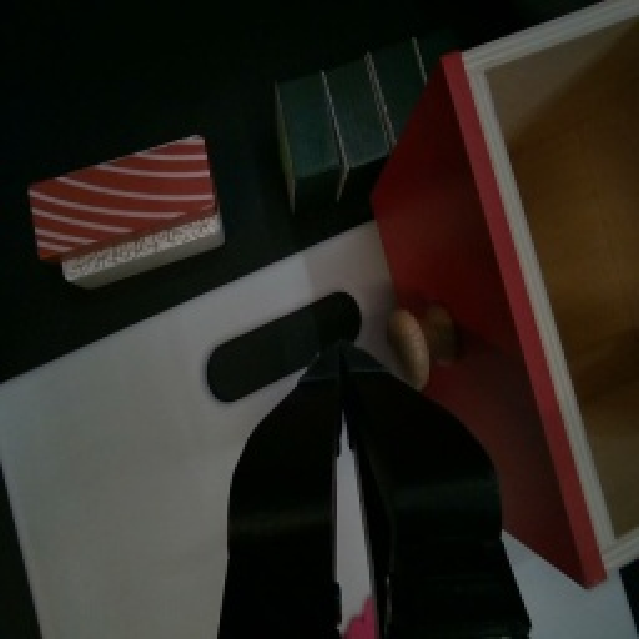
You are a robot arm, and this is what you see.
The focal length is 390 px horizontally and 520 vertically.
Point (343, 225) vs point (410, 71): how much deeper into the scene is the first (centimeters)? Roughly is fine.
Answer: approx. 4 cm
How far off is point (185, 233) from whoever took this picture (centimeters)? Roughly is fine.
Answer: approx. 19 cm
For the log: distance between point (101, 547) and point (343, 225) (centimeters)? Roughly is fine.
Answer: approx. 17 cm
